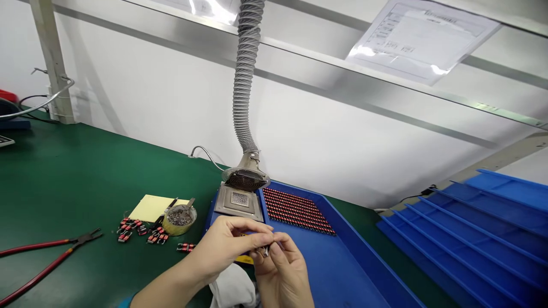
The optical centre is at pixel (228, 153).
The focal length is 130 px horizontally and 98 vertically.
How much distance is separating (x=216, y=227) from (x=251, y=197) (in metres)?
0.292

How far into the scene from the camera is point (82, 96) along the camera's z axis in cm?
76.7

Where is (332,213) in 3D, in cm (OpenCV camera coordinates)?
(46.9, 35.9, 60.4)

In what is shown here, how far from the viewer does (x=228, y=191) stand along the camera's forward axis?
447 mm

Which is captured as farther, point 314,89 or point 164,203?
point 314,89

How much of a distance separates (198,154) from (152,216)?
0.552m

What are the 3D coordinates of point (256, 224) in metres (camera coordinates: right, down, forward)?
(0.039, 0.131, 0.186)

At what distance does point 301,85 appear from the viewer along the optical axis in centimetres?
58.5

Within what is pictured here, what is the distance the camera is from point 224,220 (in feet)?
0.632

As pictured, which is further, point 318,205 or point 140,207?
point 318,205

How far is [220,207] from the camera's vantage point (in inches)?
14.91

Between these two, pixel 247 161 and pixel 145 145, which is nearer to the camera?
pixel 247 161

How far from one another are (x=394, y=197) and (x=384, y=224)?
0.994ft

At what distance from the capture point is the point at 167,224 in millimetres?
343

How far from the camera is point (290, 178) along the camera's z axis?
0.871 m

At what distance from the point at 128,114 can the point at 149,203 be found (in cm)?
72.0

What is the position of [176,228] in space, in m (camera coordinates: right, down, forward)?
(-0.131, 0.252, 0.339)

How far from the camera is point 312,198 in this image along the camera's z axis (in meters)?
0.713

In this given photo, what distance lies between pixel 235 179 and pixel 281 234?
0.929 ft

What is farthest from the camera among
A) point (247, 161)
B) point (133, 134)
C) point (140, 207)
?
point (133, 134)

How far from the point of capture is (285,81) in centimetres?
58.9

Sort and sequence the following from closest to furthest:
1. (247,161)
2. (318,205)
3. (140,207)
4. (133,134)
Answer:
(140,207) → (247,161) → (318,205) → (133,134)

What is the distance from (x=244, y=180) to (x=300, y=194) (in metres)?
0.442
